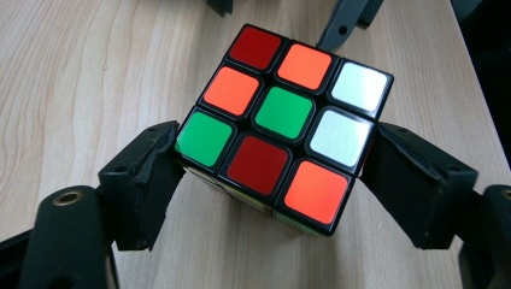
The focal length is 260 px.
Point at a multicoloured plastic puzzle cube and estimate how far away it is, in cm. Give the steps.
Position in the image: (274, 140)
Opposite edges: (204, 92), (363, 159)
Apparent size = sqrt((363 - 204)^2 + (159 - 92)^2) = 173 px
True size ≈ 5.2 cm
Distance = focal length * true size / apparent size = 260 * 5.2 / 173 = 7.8 cm
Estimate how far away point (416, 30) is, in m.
0.179
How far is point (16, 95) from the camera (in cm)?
15.6
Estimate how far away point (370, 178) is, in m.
0.090
